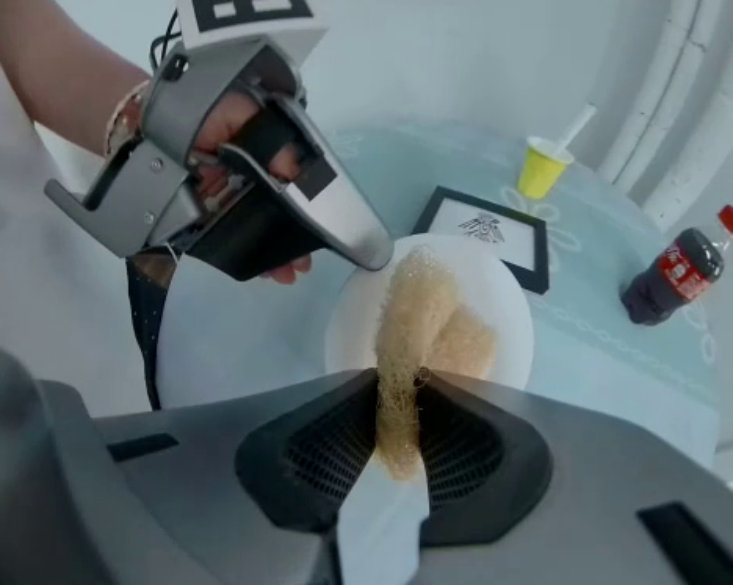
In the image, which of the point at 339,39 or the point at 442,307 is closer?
the point at 442,307

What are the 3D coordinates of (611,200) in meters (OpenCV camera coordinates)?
(0.471, -0.160, 0.292)

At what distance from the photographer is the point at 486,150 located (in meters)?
0.370

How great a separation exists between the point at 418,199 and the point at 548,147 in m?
0.218

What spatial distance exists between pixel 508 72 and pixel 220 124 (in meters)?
0.781

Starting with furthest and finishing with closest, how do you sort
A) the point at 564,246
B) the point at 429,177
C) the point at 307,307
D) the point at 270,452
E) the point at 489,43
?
1. the point at 489,43
2. the point at 429,177
3. the point at 564,246
4. the point at 307,307
5. the point at 270,452

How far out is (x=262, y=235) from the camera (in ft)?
0.453

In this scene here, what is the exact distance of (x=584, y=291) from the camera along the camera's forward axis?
0.662ft

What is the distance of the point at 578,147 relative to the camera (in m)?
0.537

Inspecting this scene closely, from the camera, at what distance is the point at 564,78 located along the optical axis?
1.243 feet

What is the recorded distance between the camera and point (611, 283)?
203 millimetres

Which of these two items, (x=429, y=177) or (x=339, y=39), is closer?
(x=429, y=177)

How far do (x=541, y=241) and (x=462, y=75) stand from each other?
58.7 centimetres

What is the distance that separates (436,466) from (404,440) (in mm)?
20

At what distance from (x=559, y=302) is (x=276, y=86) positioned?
0.289m

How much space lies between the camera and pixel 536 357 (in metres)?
0.175

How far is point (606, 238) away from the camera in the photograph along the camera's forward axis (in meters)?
0.241

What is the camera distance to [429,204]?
0.867ft

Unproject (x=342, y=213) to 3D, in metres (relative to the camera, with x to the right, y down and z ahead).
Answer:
(-0.013, -0.039, 0.112)

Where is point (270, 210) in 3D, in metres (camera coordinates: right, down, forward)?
(-0.059, -0.048, 0.133)

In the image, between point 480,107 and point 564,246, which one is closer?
point 564,246

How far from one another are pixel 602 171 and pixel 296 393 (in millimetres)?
761

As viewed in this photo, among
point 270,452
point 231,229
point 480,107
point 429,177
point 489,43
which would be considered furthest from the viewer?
point 480,107
